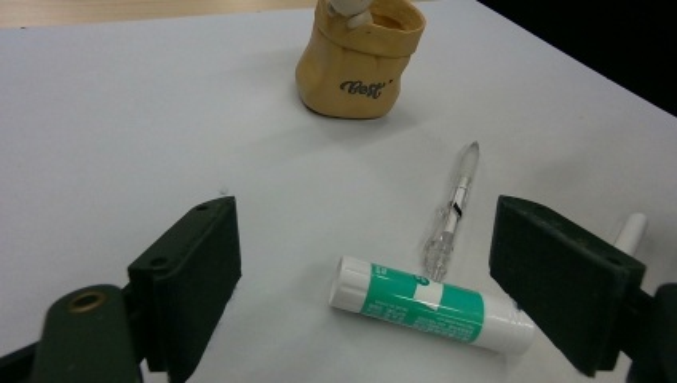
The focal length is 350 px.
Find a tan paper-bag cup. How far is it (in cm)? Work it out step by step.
Position in the image: (363, 55)
Edges: (310, 40), (402, 70)
Size in pixels = √((402 - 310)² + (70 - 40)²) = 97 px
True size ≈ 7.0 cm
Distance from the camera = focal length × true size / size in pixels = 350 × 7.0 / 97 = 25.3 cm
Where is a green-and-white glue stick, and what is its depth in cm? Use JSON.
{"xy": [431, 305], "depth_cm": 16.1}
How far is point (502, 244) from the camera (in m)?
0.092
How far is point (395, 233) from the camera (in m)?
0.214
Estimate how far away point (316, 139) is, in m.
0.255
